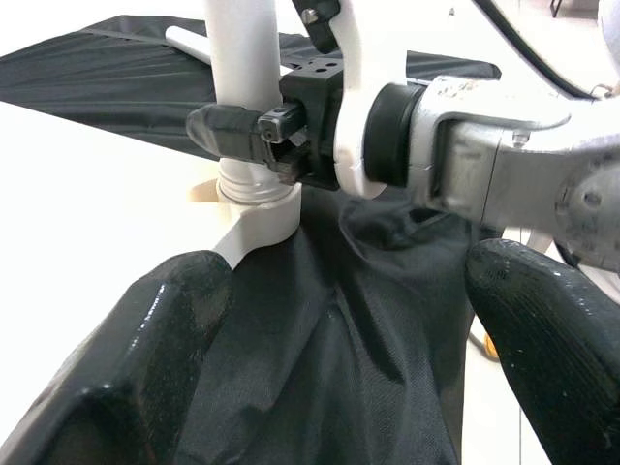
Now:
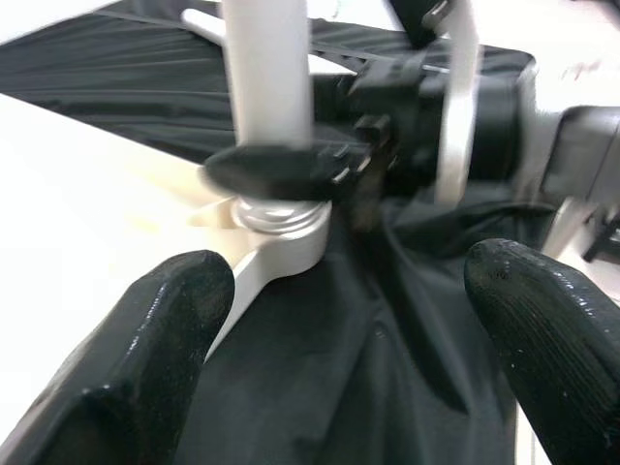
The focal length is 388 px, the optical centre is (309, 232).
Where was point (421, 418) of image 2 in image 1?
[364, 388]
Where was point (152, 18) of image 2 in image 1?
[138, 35]
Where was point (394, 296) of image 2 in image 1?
[347, 283]
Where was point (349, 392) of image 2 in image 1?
[299, 367]
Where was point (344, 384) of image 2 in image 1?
[295, 360]
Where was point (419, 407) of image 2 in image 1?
[363, 379]
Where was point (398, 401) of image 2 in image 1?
[343, 374]
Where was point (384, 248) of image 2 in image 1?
[340, 241]
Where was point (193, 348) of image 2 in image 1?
on the gripper
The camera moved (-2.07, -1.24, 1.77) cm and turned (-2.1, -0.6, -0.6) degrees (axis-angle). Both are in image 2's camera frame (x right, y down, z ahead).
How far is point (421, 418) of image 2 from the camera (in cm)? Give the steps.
Same point in image 1: (364, 388)
Lens distortion: small
Without the rotation = (364, 388) rotated by (2.1, 0.6, 0.6) degrees = (366, 373)
Parallax in x = 366 - 421 = -55 px
Pixels from centre = 366 - 309 = 57 px
Depth = (focal length × move right - pixels from centre × move ahead) / parallax = (388 × (-2.07) - 57 × 1.77) / (-55) = (-803.16 - 100.89) / (-55) = -904.05 / (-55) = 16.4 cm
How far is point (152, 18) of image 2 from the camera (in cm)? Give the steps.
Same point in image 1: (138, 35)
Lens distortion: small
Without the rotation = (138, 35) rotated by (2.1, 0.6, 0.6) degrees = (142, 16)
Parallax in x = 142 - 152 = -10 px
Pixels from centre = 142 - 309 = -167 px
Depth = (focal length × move right - pixels from centre × move ahead) / parallax = (388 × (-2.07) - (-167) × 1.77) / (-10) = (-803.16 - (-295.59)) / (-10) = -507.57 / (-10) = 50.8 cm
